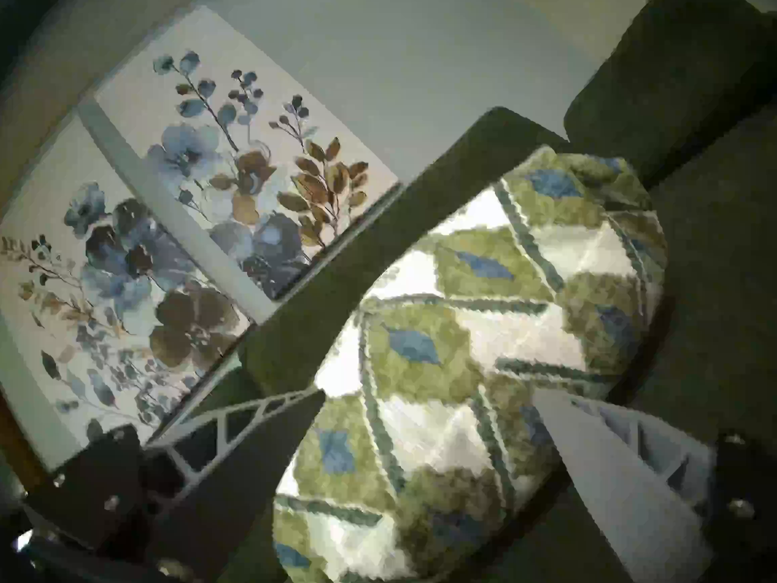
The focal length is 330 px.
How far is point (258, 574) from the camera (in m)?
0.562
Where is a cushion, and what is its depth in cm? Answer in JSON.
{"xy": [533, 286], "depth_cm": 21.8}
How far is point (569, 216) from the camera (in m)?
0.226
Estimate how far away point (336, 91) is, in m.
1.162
